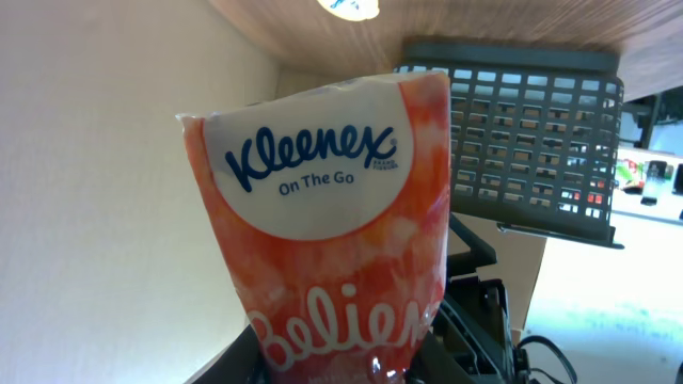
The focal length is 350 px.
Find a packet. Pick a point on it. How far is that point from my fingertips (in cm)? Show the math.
Where the fingertips would meet: at (337, 318), depth ≈ 9.5 cm
Packet: at (321, 165), depth ≈ 6.3 cm
Forward = object depth − fingertip depth = 6.3 − 9.5 = -3.2 cm
Right of the fingertips ≈ -0.3 cm
Down from the fingertips ≈ -3.9 cm
Total distance = √(forward² + right² + down²) = √((-3.2)² + (-0.3)² + (-3.9)²) = 5.1 cm
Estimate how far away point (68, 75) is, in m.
0.381
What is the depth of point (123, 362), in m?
0.559
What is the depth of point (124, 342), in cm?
55.4
